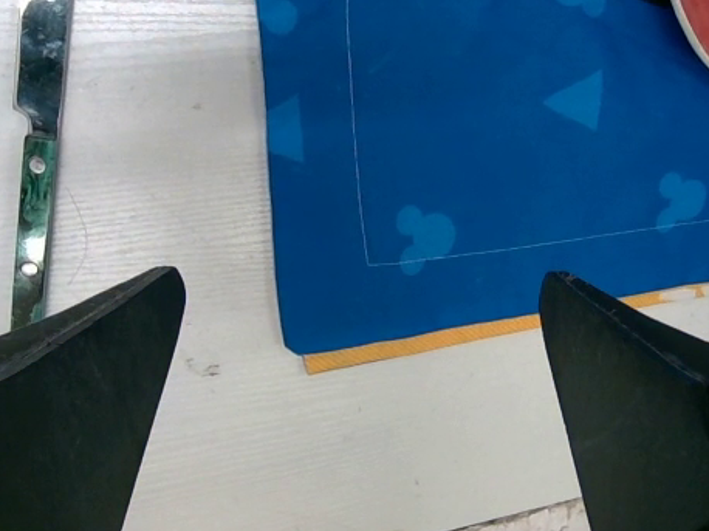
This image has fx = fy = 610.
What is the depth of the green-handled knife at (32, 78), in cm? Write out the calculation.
Actual span: about 1.8 cm
Endpoints: (16, 77), (63, 81)
Apparent span = sqrt((63 - 16)^2 + (81 - 77)^2) = 47 px
Distance from the camera = focal length * actual span / apparent span = 610 * 1.8 / 47 = 23.4 cm
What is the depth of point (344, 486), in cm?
34.2
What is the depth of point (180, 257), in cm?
28.1
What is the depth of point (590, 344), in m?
0.114
